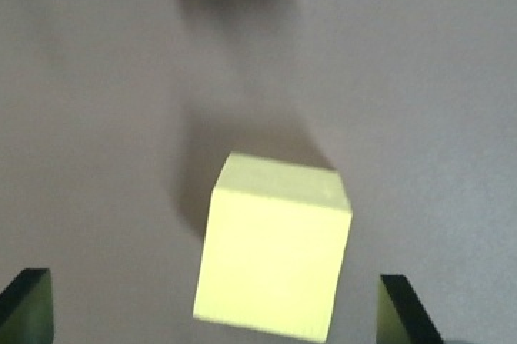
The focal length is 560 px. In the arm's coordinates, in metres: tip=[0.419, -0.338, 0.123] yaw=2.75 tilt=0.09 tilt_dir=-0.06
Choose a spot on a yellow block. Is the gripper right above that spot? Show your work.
Yellow block: pixel (279, 219)
Going straight down, the gripper lands at: (238, 223)
Offset right in the picture ~ 0.017 m
Offset up in the picture ~ 0.001 m
Picture right, in the arm's axes = (cos(yaw), sin(yaw)) = (cos(2.75), sin(2.75)) = (-0.924, 0.382)
Picture up, in the arm's axes = (-sin(yaw), cos(yaw)) = (-0.382, -0.924)
Move = offset right * picture right + offset up * picture up = 0.017 * (-0.924, 0.382) + 0.001 * (-0.382, -0.924) = (-0.016, 0.006) m
Target = tip + move = (0.419, -0.338) + (-0.016, 0.006) = (0.403, -0.332) m
Length of the move = sqrt((-0.016)**2 + 0.006**2) = 0.017 m
Lined up (within 0.02 m)? 0.017 < 0.02, so yes
